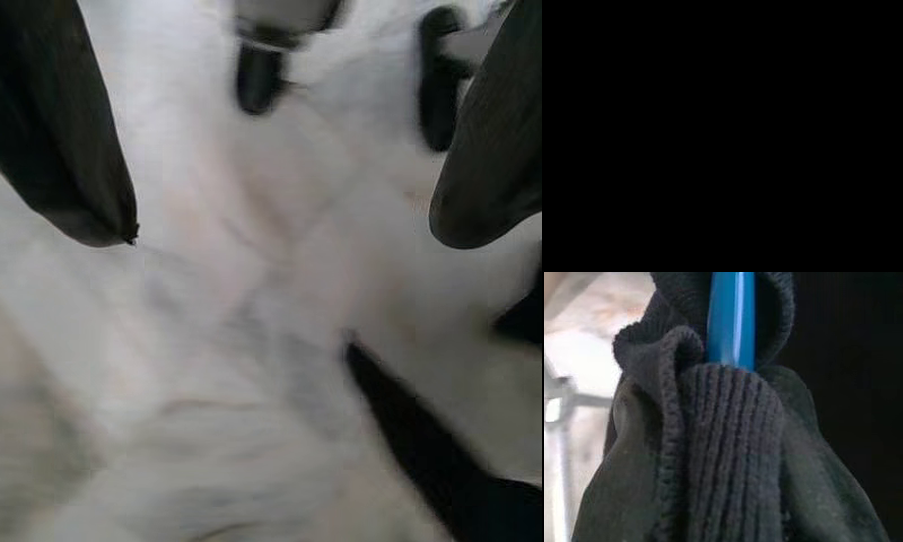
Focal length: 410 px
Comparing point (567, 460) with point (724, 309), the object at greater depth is point (567, 460).
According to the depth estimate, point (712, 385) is 62 millimetres from the camera.
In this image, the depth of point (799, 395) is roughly 78 millimetres.
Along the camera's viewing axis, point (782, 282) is 83 millimetres out.
